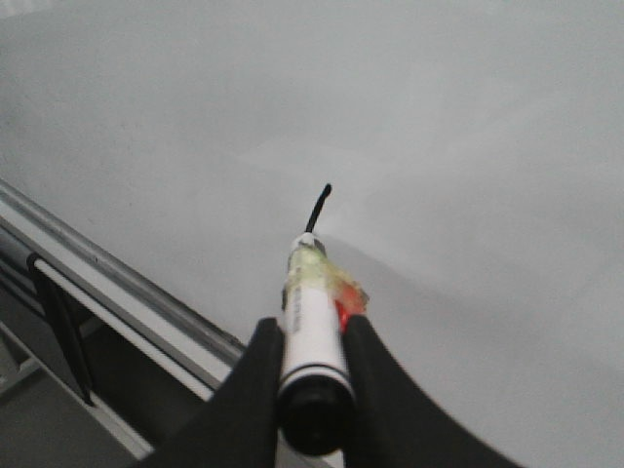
- Give me the depth of the surface at column 539, row 186. Tell me briefly.
- The surface at column 539, row 186 sits about 14.7 centimeters away.
- Pick the nearer of the surface at column 515, row 438 and the surface at column 107, row 149. Tell me briefly.
- The surface at column 515, row 438.
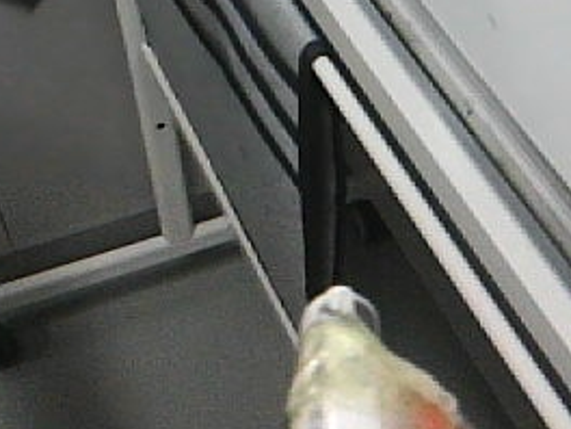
- Give me the depth of the surface at column 29, row 295. Tell me briefly.
- The surface at column 29, row 295 sits about 141.8 centimeters away.
- Pick the nearer of the surface at column 327, row 354 and the surface at column 213, row 410. Tell me briefly.
- The surface at column 327, row 354.
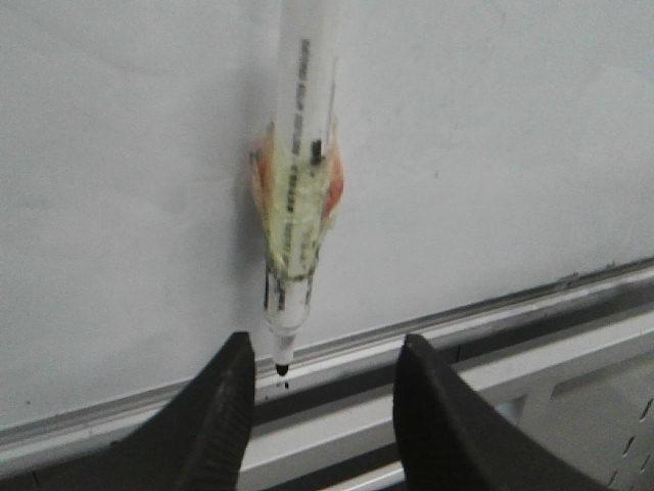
- Give me the depth of the surface at column 382, row 152. Tell me briefly.
- The surface at column 382, row 152 sits about 17.7 centimeters away.
- Pick the nearer of the surface at column 194, row 219 and the surface at column 504, row 249. Tell me briefly.
- The surface at column 194, row 219.
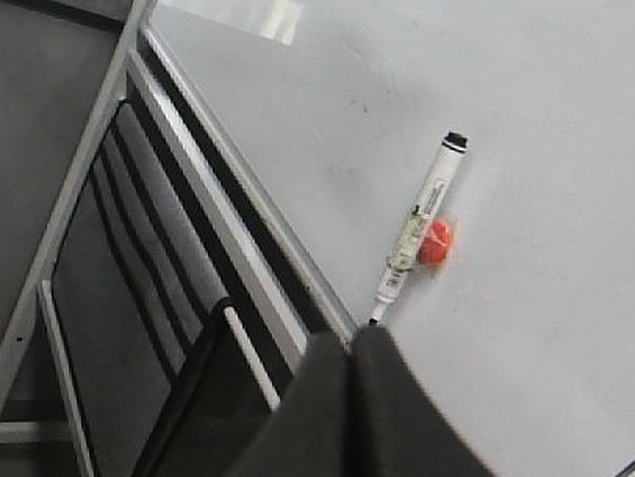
- Give me the depth of the surface at column 191, row 430. Tell me briefly.
- The surface at column 191, row 430 sits about 76.8 centimeters away.
- Pick the nearer of the surface at column 460, row 266 and the surface at column 111, row 0. Tell me briefly.
- The surface at column 460, row 266.
